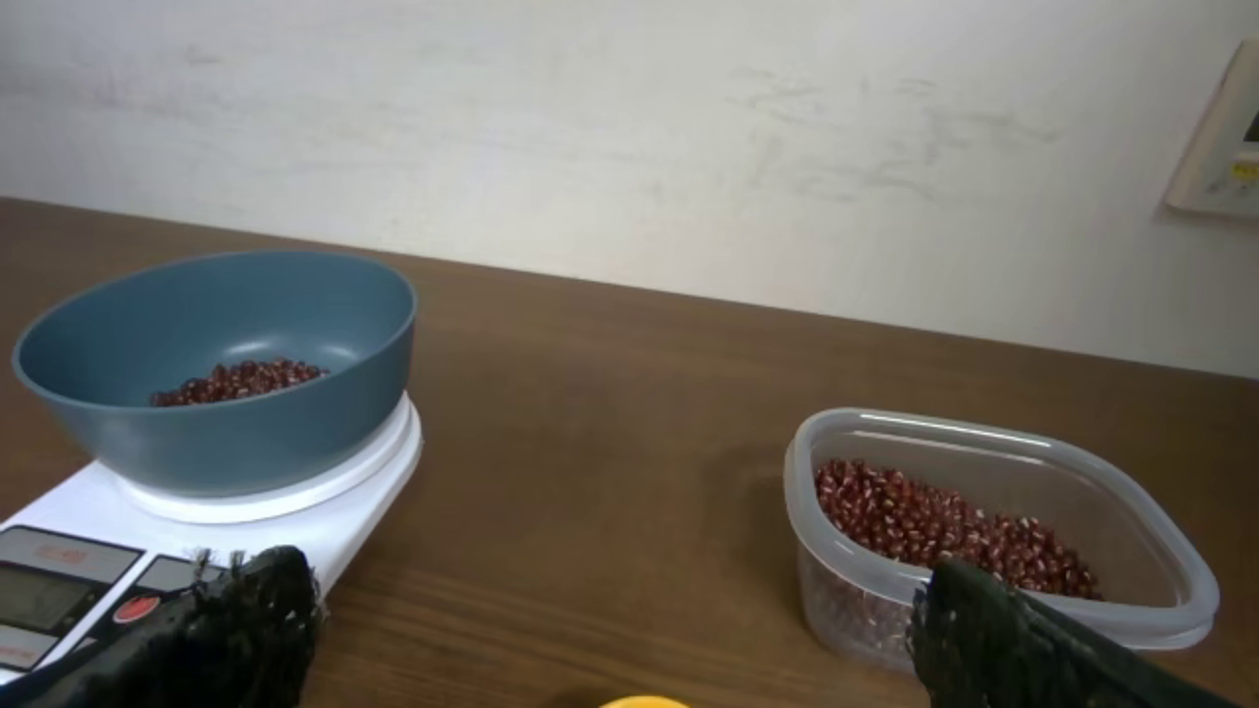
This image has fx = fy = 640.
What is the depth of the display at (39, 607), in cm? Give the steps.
Actual span ≈ 2.3 cm
Opposite edges: (35, 629), (46, 574)
Apparent span = √((46 - 35)² + (629 - 574)²) = 56 px
Distance from the camera = focal length · actual span / apparent span = 640 · 2.3 / 56 = 26.3 cm
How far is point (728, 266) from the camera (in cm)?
61.1
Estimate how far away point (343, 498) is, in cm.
31.5
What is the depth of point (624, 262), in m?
0.629
